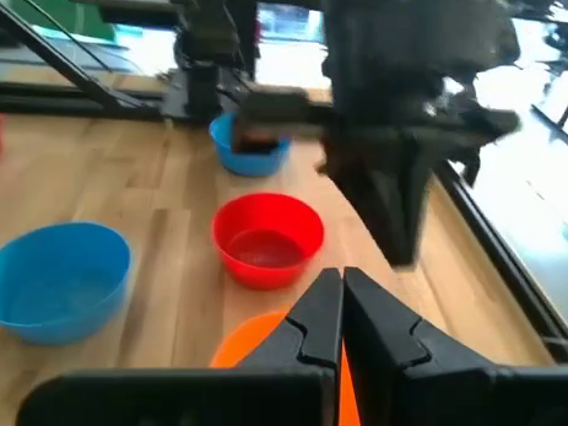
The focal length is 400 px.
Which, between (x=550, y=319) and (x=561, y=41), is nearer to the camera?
(x=550, y=319)

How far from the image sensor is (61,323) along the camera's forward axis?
0.316 m

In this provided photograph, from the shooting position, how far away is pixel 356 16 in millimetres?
208

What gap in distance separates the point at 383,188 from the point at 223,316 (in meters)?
0.223

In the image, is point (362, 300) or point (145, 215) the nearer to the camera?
point (362, 300)

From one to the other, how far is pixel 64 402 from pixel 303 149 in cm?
62.2

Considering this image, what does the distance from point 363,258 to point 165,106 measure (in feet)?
1.368

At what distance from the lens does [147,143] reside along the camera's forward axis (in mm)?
614

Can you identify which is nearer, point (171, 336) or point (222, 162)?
point (171, 336)

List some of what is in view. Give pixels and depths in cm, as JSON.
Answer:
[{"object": "bowl", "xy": [270, 249], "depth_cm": 45.6}]

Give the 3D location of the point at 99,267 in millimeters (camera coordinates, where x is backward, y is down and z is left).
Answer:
(-408, 54, 183)

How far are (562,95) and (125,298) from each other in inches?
166.87

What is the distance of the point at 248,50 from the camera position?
1131 mm

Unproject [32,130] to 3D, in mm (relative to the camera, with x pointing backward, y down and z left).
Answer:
(-609, -121, 371)

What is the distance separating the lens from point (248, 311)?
0.390 meters

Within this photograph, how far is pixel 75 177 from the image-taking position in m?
0.532

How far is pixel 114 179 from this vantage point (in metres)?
0.535

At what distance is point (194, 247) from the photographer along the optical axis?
452 mm
